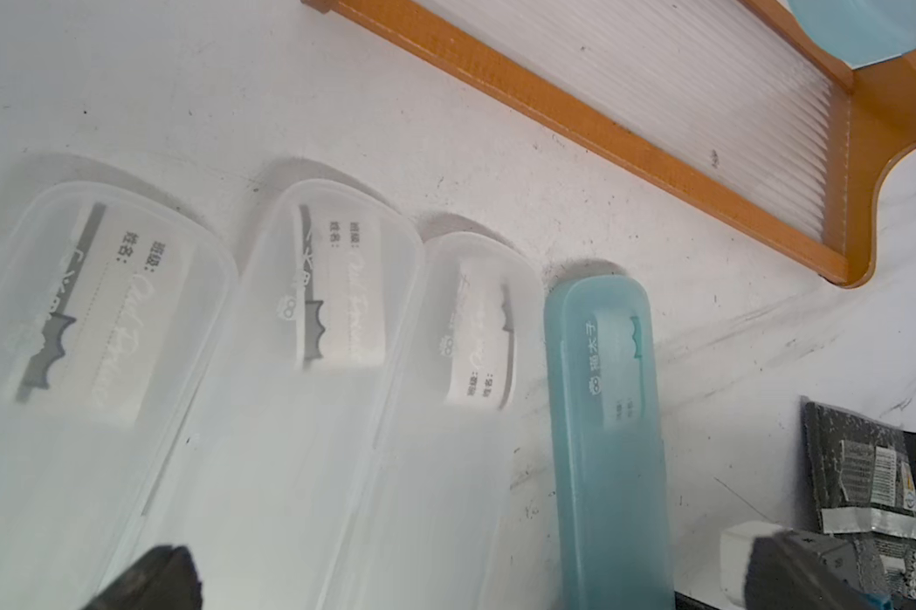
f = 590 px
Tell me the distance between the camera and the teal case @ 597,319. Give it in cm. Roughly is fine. 35 cm
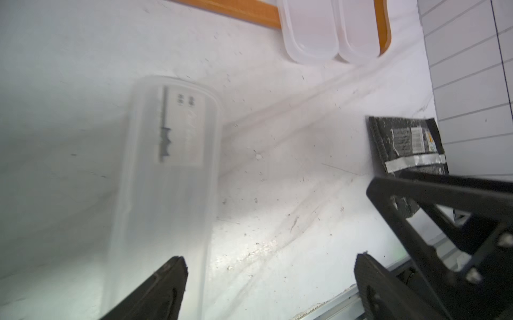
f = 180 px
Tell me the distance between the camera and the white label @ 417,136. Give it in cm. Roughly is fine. 33 cm
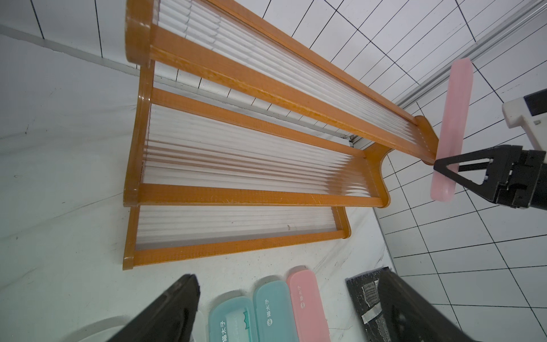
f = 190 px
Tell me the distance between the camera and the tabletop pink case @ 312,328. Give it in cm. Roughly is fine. 40 cm
